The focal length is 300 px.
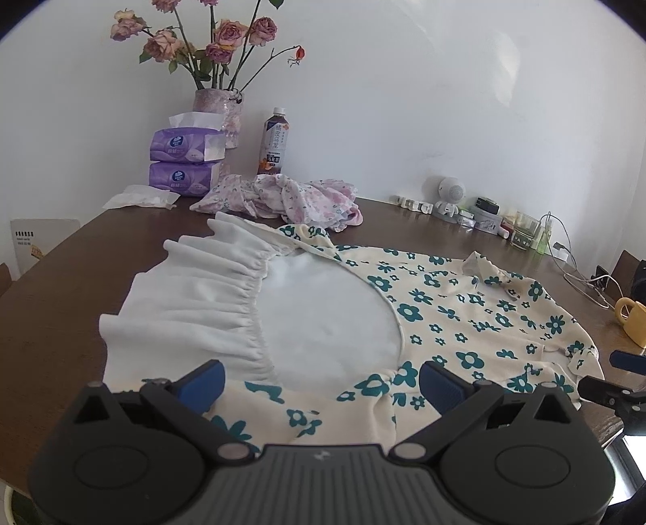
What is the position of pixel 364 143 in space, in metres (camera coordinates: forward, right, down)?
(0.764, 0.115, -0.416)

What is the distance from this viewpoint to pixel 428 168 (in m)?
0.819

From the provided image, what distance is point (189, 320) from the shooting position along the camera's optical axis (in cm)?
22.6

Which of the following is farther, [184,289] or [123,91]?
[123,91]

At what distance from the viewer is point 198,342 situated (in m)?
0.197

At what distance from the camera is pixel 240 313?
0.254 metres

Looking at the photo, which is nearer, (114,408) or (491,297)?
(114,408)

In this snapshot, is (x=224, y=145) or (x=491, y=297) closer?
(x=491, y=297)

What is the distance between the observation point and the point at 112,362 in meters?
0.175

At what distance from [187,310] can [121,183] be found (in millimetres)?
755

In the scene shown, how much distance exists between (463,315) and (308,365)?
0.215 metres

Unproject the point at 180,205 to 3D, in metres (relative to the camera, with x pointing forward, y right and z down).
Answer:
(0.496, -0.264, -0.159)

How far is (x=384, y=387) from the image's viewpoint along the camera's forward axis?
0.591ft

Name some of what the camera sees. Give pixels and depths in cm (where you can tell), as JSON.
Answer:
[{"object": "crumpled pink floral garment", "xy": [291, 198], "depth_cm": 49.2}, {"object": "drink bottle", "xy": [277, 141], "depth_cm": 67.5}, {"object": "yellow mug", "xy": [630, 317]}]

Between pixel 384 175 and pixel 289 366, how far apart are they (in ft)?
2.459

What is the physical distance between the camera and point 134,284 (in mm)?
255

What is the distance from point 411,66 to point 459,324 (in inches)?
30.10

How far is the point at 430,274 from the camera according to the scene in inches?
16.03
